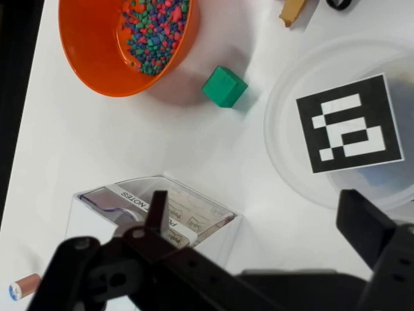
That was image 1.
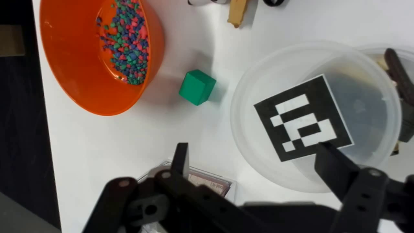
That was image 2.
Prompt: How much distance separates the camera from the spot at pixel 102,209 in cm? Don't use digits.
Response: nine centimetres

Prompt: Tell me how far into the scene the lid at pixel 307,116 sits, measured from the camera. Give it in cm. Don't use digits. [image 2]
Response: nineteen centimetres

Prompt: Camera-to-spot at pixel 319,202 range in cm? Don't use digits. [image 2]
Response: twenty-eight centimetres

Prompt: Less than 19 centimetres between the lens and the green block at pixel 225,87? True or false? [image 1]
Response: false

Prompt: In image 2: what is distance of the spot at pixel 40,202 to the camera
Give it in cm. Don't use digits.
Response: two hundred twenty-four centimetres

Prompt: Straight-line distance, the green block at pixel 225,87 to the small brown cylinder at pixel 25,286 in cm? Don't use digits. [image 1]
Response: forty-nine centimetres

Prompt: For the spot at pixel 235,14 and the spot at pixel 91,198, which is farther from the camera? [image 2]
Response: the spot at pixel 91,198

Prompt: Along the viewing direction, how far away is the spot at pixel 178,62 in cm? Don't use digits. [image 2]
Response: thirty-one centimetres

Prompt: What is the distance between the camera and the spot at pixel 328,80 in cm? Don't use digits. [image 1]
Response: twenty-three centimetres

